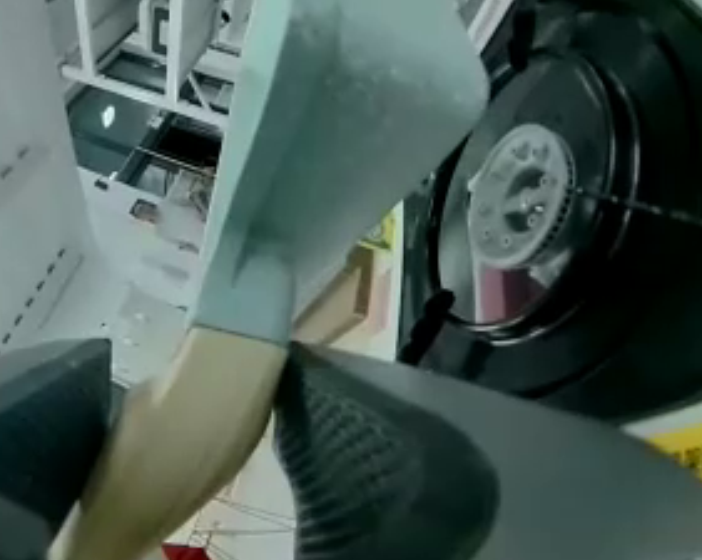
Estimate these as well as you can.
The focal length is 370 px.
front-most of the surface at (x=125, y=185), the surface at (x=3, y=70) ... The surface at (x=3, y=70)
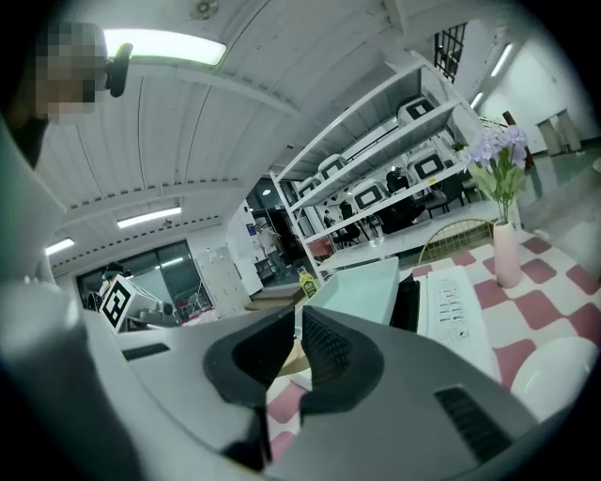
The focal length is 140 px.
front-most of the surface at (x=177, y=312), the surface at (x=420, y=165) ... The surface at (x=420, y=165)
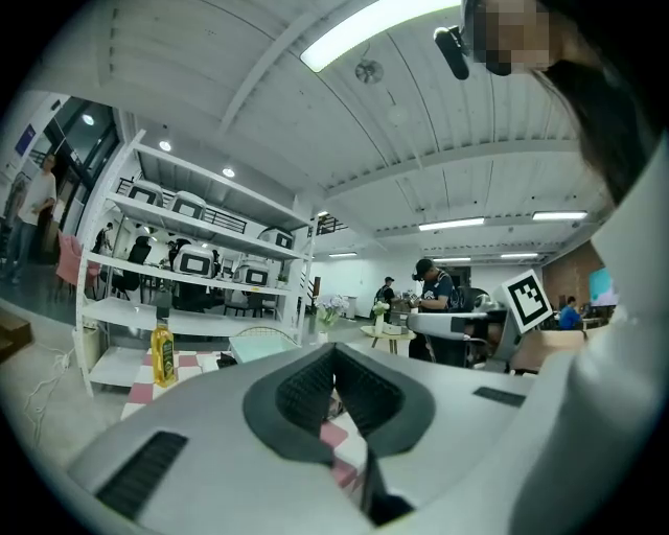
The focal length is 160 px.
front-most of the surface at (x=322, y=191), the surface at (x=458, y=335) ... The surface at (x=458, y=335)
